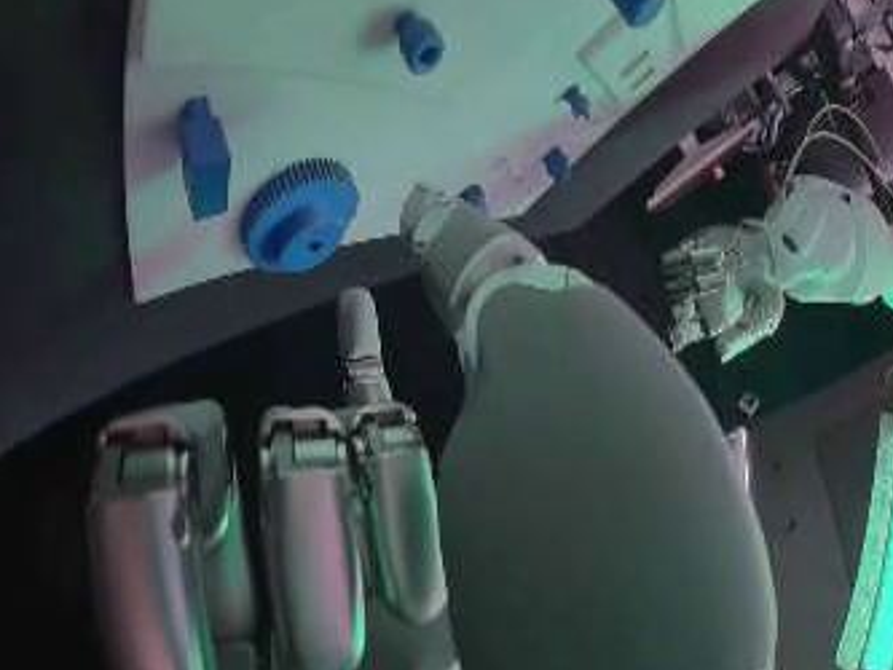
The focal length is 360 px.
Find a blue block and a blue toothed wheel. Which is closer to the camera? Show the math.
Blue block: at (207, 159), depth ≈ 8.3 cm
Blue toothed wheel: at (301, 213), depth ≈ 14.8 cm
Comparison: 8.3 < 14.8
Answer: blue block
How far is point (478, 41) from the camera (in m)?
0.128
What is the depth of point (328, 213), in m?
0.157
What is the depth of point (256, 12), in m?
0.067
